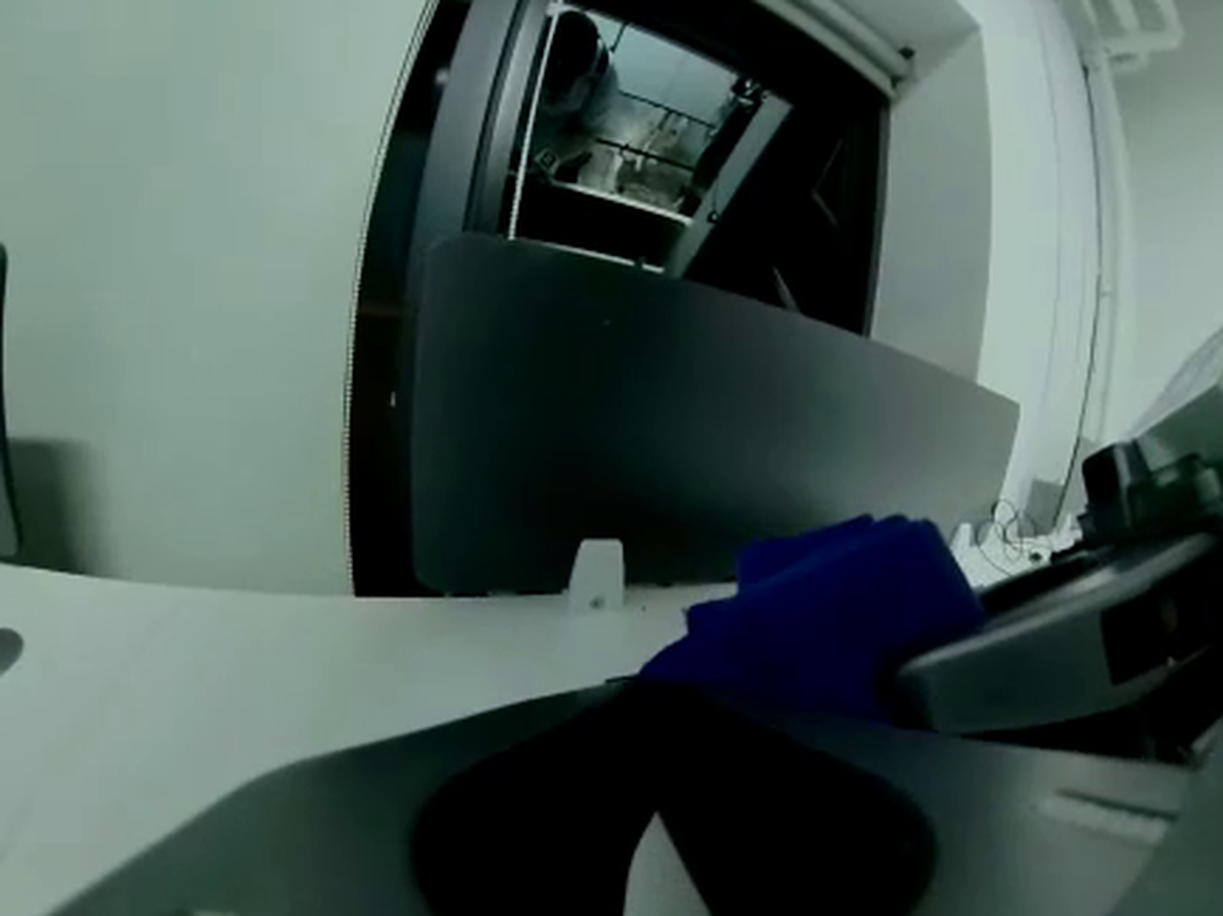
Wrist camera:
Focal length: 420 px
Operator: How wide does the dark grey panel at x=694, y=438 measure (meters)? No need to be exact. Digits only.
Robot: 0.24
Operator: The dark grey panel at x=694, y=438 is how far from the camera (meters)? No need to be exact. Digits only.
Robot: 0.32
